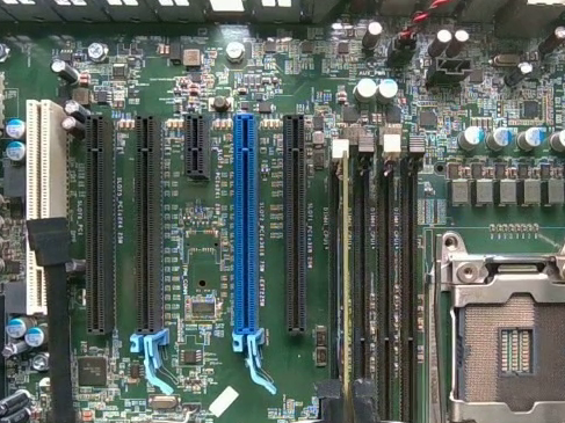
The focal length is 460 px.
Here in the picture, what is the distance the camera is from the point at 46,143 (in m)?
0.191

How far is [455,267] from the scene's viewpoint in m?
0.190

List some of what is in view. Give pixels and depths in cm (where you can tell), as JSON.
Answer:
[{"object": "ram", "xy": [346, 304]}, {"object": "empty processor socket", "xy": [518, 344], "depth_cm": 18.8}]

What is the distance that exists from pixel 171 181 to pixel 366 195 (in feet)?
0.276

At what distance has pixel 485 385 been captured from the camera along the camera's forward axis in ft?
0.613

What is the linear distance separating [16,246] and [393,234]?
0.162 m

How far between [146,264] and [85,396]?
63 mm

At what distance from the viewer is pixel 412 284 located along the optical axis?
19.2 centimetres

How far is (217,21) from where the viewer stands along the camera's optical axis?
205mm

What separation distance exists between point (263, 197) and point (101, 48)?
95 mm

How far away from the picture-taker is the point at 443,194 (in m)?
0.196

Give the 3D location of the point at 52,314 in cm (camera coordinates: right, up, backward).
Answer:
(-9.2, -4.1, -18.6)

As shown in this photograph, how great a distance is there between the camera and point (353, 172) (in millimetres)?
193

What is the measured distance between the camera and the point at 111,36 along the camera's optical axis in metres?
0.207

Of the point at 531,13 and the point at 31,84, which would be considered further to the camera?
the point at 31,84

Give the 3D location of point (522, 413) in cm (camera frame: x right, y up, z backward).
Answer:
(10.4, -8.7, -18.4)
